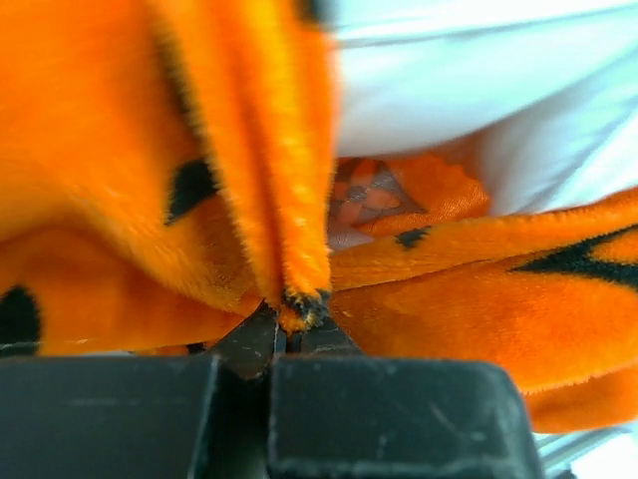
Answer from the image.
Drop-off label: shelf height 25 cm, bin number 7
how far away is the spot at (x=328, y=410) from the camera in this shot
(Unit: mm)
Answer: 31 millimetres
Work out how far the spot located at (x=299, y=299) is from the camera's viewpoint. (Unit: mm)
Answer: 106 millimetres
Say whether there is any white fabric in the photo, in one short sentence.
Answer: Yes, there is white fabric in the photo.
The spot at (x=444, y=385) is how far from the spot located at (x=299, y=299)? (Unit: mm)
Answer: 75 millimetres
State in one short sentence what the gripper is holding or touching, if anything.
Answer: The gripper is holding a fold of fuzzy orange fabric with black markings.
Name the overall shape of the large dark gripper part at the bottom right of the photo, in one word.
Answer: Rectangular
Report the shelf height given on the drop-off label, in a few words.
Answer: 25 cm
